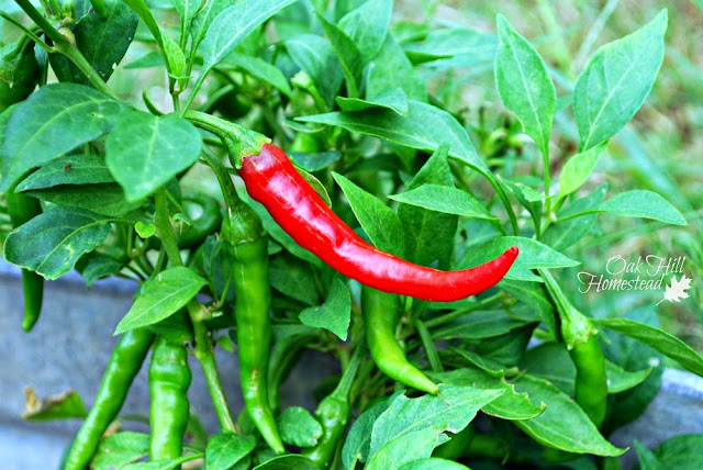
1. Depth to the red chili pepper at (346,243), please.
0.46 meters
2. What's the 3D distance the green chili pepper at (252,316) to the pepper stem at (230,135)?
0.08 meters
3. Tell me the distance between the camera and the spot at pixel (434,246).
0.49 meters
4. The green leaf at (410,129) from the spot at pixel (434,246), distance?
0.05 meters
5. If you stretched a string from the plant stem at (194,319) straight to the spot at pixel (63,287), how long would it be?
0.17 meters
